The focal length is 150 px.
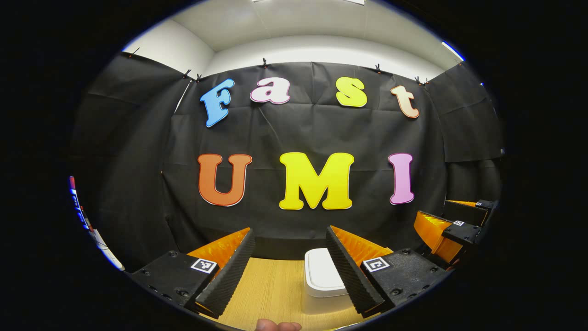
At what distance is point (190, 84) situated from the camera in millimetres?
656

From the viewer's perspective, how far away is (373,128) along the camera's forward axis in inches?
25.88

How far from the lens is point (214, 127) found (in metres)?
0.654

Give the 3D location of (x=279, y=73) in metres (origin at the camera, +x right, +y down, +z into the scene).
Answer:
(-0.089, -0.667, 0.737)

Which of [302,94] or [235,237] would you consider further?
[302,94]

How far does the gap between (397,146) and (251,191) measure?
76.6 centimetres

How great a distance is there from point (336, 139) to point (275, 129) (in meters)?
0.286

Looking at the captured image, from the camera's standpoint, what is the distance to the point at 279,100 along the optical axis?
687mm

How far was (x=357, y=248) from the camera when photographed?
8.9cm

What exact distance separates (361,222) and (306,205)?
27.4 centimetres

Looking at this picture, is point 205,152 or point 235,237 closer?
point 235,237

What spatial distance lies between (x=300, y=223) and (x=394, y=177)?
19.82 inches

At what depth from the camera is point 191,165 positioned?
0.596 metres

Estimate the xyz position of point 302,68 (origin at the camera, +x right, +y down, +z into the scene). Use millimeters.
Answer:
(59, -724, 740)

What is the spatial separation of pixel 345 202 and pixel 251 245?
53.6cm

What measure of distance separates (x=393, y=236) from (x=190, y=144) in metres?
1.182

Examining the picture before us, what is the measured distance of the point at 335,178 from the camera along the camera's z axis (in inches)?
23.80

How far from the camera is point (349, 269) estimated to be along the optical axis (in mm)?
67

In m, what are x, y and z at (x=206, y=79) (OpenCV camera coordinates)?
(-0.602, -0.696, 0.708)

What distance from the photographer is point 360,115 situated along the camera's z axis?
0.672m

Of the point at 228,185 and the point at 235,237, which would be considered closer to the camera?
the point at 235,237
